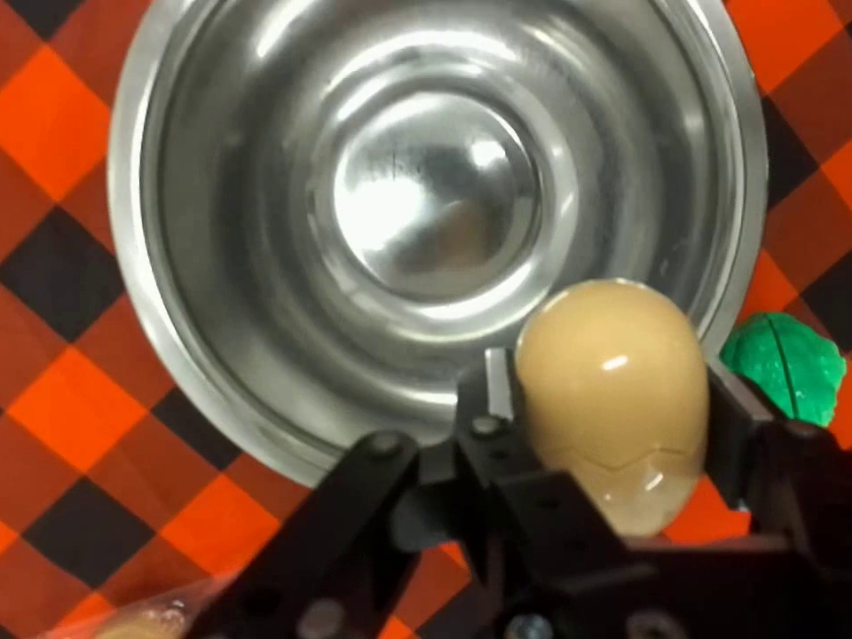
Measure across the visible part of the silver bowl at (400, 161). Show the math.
Actual size ≈ 19.8 cm
Opposite edges: (115, 242), (759, 242)
Apparent size = 759 − 115 = 644 px
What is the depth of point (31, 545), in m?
0.28
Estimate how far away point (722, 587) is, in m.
0.09
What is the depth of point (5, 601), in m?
0.29
